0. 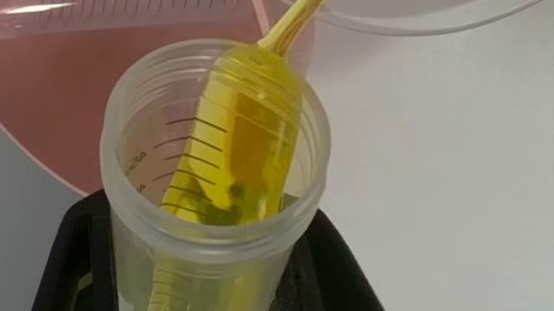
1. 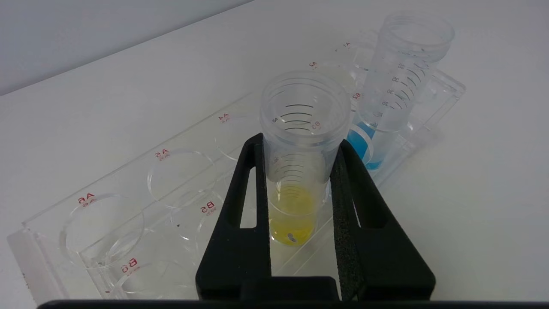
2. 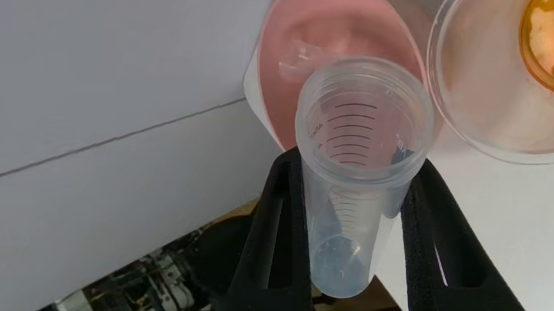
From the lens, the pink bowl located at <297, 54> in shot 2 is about 32.4 cm away.
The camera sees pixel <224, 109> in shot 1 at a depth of 24.3 cm.
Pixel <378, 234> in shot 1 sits 7.6 cm from the camera.
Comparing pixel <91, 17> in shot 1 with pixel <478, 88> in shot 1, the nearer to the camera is pixel <91, 17> in shot 1.
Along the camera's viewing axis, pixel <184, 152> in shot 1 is 21.5 cm out.
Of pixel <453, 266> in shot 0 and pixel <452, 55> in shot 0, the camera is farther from pixel <453, 266> in shot 0.
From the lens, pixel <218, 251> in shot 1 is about 7.3 cm away.
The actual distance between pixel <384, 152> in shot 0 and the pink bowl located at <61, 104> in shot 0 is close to 13.3 cm.
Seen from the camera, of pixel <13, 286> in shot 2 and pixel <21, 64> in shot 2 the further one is pixel <13, 286> in shot 2.
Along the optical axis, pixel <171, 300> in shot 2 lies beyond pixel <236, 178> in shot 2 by 174.4 cm.
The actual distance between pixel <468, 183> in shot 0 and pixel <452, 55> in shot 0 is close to 5.3 cm.
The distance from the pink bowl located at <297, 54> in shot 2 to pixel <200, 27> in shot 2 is 9.5 cm.
